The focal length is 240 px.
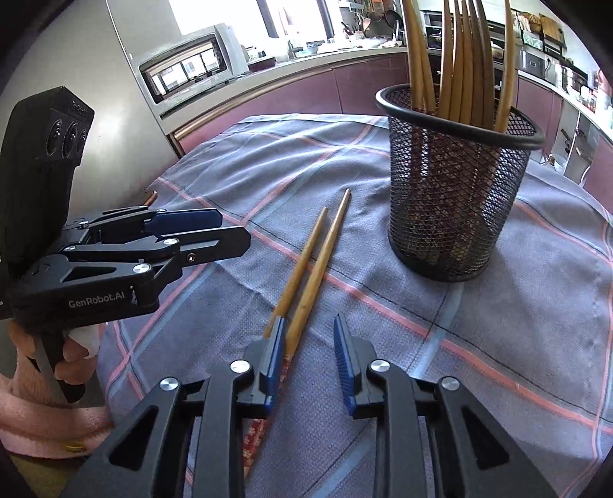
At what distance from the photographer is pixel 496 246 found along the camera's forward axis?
132 millimetres

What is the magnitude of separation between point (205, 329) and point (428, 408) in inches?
5.61

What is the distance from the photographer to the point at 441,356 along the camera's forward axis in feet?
0.34

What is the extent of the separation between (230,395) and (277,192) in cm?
18.9

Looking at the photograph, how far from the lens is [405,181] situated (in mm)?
106

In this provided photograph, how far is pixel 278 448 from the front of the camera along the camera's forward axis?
0.10 metres

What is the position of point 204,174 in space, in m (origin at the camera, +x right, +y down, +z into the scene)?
(-0.147, -0.128, 0.292)

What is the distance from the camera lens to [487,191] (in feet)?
0.25

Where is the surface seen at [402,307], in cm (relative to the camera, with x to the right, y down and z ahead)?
(5.4, 2.4, 12.7)

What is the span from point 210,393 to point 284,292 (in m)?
0.09

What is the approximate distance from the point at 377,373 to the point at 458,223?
0.08 metres

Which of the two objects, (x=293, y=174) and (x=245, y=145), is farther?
(x=245, y=145)

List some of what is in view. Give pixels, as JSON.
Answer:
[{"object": "black mesh cup", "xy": [456, 184]}, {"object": "pink sleeve", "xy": [51, 423]}]

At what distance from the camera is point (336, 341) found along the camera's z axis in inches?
4.37

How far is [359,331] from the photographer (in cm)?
12.6

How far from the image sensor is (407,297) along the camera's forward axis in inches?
5.05

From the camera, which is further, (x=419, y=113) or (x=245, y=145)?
(x=245, y=145)

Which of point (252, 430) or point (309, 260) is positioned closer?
point (252, 430)
